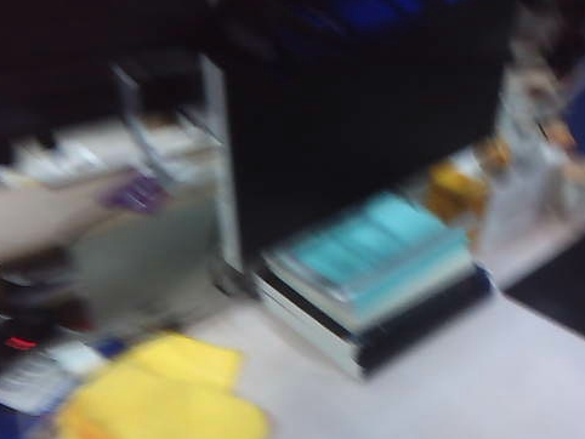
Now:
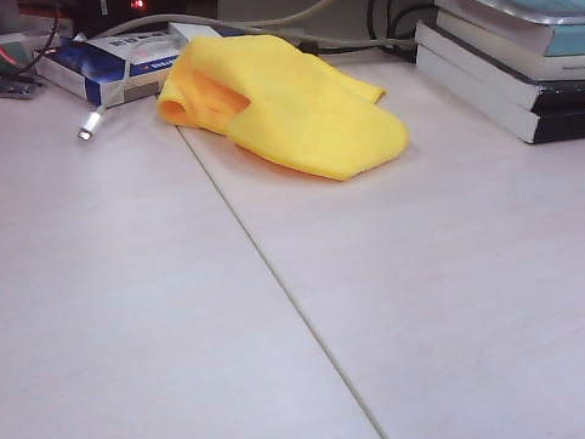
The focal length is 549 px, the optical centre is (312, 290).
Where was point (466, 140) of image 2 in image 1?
[313, 396]
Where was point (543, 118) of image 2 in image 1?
[365, 366]
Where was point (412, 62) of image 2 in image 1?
[263, 300]
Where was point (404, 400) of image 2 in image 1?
out of view
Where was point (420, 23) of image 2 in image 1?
[261, 277]
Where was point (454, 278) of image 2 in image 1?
out of view
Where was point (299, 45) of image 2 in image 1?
[163, 328]
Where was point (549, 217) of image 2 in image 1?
out of view
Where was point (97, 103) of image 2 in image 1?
out of view
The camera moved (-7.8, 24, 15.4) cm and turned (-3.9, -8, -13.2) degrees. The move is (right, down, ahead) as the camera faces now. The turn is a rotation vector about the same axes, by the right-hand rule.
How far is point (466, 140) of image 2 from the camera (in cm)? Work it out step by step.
Match in image 1: (313, 396)
Lens distortion: small
With the camera's turn undone = (313, 396) rotated by (3.9, 8, 13.2) degrees = (369, 365)
Parallax in y = 365 − 140 = 225 px
Pixels from centre = 365 − 290 = 75 px
Depth = (focal length × move down − pixels from centre × move ahead) ÷ parallax = (549 × 24 − 75 × 15.4) ÷ 225 = (13176 − 1155) ÷ 225 = 12021 ÷ 225 = 53.4 cm
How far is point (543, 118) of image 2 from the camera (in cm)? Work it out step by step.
Match in image 1: (365, 366)
Lens distortion: small
With the camera's turn undone = (365, 366) rotated by (3.9, 8, 13.2) degrees = (428, 349)
Parallax in y = 349 − 118 = 231 px
Pixels from centre = 349 − 290 = 59 px
Depth = (focal length × move down − pixels from centre × move ahead) ÷ parallax = (549 × 24 − 59 × 15.4) ÷ 231 = (13176 − 908.6) ÷ 231 = 12267.4 ÷ 231 = 53.1 cm
